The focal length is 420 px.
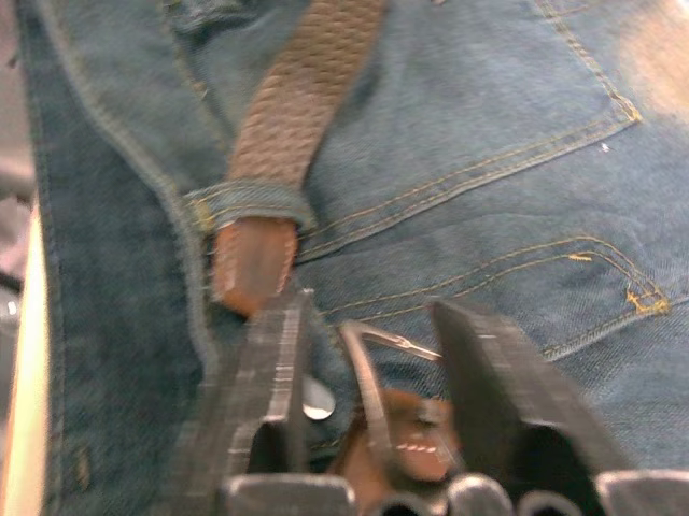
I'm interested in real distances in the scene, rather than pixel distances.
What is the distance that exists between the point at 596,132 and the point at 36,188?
23.4 cm

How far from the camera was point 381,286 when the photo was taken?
0.147 metres

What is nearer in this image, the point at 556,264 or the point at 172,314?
the point at 172,314

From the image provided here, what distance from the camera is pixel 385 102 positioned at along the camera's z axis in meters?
0.184

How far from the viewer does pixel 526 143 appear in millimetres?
189

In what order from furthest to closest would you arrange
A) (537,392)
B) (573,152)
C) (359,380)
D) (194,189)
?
(573,152), (194,189), (359,380), (537,392)

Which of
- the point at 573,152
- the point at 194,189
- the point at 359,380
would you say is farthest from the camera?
the point at 573,152

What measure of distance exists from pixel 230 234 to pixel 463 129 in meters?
0.115

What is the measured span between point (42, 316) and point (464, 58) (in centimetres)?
20.4

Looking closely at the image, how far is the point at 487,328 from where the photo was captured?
0.258 feet

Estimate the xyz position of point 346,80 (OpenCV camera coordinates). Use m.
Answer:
(0.001, -0.074, 0.176)

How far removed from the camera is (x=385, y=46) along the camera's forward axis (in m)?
0.196

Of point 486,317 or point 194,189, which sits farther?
point 194,189

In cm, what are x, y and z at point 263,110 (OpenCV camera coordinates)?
(-3.1, -5.5, 15.9)

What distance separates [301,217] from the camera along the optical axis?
146 mm

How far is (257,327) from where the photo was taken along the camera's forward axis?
7.9cm

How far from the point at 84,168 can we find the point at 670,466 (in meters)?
0.212

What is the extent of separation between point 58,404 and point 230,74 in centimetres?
13.3

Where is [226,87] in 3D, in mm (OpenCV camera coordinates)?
(-47, -68, 169)

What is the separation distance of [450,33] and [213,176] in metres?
0.145

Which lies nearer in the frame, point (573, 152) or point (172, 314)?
point (172, 314)

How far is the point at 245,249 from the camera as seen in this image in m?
0.133

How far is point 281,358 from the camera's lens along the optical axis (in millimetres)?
70
